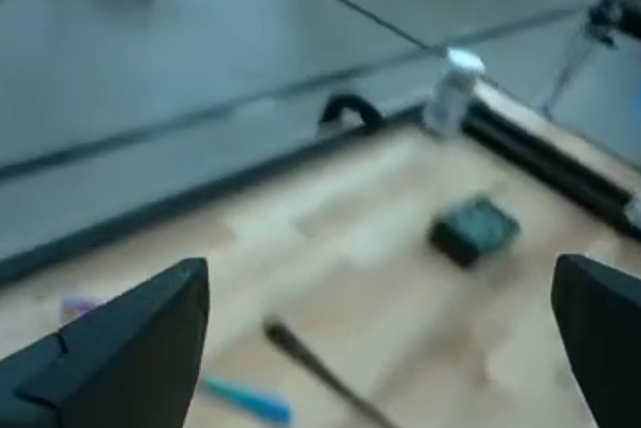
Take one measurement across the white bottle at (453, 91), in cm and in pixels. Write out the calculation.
Real size ≈ 10.9 cm
Edges: (436, 132), (470, 52)
Size in pixels = √((470 - 436)² + (132 - 52)²) = 87 px
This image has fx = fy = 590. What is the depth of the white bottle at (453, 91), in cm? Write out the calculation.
Distance from the camera = focal length × real size / size in pixels = 590 × 10.9 / 87 = 73.9 cm
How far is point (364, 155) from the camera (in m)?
0.69
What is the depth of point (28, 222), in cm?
162.7
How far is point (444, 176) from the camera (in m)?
0.70
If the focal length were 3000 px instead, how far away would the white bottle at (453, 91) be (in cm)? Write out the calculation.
Distance from the camera = focal length × real size / size in pixels = 3000 × 10.9 / 87 = 375.9 cm
